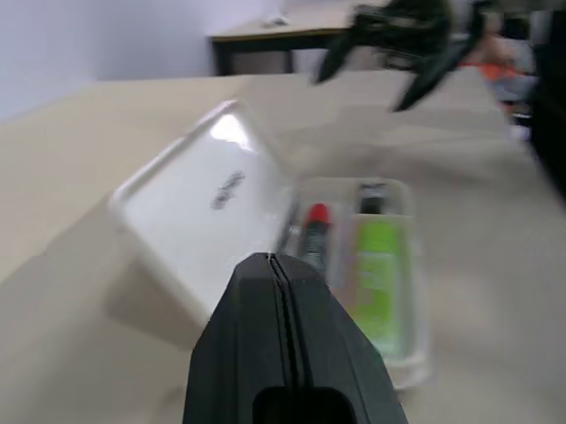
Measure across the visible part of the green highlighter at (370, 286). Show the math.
True span ≈ 2.4 cm
Edge pixels: (354, 286), (399, 286)
Span in the image = 399 - 354 = 45 px
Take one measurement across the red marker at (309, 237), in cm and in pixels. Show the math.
True span ≈ 1.6 cm
Edge pixels: (300, 237), (326, 239)
Span in the image = √((326 - 300)² + (239 - 237)²) = 26 px
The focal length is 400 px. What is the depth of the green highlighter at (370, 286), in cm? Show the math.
Distance from the camera = focal length × true span / span in the image = 400 × 2.4 / 45 = 21.3 cm
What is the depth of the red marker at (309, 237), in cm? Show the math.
Distance from the camera = focal length × true span / span in the image = 400 × 1.6 / 26 = 24.6 cm
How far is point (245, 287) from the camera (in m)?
0.07
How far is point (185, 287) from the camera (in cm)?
18.1
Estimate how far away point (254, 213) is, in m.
0.25
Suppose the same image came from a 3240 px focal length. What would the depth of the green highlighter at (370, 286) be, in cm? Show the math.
Distance from the camera = focal length × true span / span in the image = 3240 × 2.4 / 45 = 172.8 cm
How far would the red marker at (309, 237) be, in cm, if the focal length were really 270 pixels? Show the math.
Distance from the camera = focal length × true span / span in the image = 270 × 1.6 / 26 = 16.6 cm
